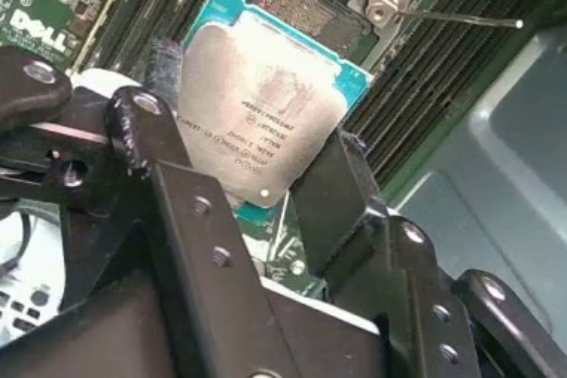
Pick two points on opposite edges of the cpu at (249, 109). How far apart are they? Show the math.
True size ~ 4.0 cm
Endpoints: (182, 67), (317, 151)
Size in pixels = sqrt((317 - 182)**2 + (151 - 67)**2) = 159 px
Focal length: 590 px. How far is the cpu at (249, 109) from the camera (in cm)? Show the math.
Depth = focal length * true size / size in pixels = 590 * 4.0 / 159 = 14.8 cm
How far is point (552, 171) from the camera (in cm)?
22.3
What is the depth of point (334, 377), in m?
0.08
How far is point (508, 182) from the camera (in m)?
0.24
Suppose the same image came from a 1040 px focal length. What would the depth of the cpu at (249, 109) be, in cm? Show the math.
Depth = focal length * true size / size in pixels = 1040 * 4.0 / 159 = 26.2 cm
